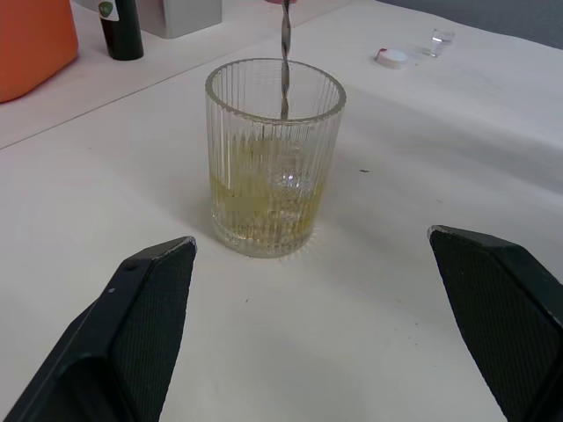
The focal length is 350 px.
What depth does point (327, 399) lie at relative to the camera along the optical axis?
154 mm

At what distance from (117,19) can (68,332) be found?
1.259 feet

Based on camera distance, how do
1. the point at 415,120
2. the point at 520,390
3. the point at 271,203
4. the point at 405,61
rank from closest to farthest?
the point at 520,390
the point at 271,203
the point at 415,120
the point at 405,61

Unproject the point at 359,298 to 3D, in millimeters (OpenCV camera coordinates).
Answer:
(44, 49, 195)

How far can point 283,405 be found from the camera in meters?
0.15

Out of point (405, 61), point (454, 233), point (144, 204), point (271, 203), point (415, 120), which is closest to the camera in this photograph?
point (454, 233)

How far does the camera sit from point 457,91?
40.7 centimetres

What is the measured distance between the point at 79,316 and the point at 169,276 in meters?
0.02

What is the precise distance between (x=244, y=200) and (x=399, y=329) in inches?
4.19

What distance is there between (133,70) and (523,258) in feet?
1.30

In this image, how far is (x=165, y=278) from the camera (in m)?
0.08

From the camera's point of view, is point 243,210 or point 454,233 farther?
point 243,210

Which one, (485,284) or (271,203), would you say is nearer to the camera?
(485,284)

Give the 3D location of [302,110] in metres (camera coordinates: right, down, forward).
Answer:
(0.013, -0.057, 0.199)

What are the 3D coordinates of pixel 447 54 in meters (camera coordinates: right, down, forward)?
(0.239, -0.223, 0.491)

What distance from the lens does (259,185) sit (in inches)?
6.90

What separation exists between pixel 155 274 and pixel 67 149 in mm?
246

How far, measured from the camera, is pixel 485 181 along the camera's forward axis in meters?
0.28

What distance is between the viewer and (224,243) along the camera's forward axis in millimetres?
216

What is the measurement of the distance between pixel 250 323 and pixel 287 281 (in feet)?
0.11

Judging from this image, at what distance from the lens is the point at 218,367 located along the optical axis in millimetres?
160

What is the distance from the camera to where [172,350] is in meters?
0.08
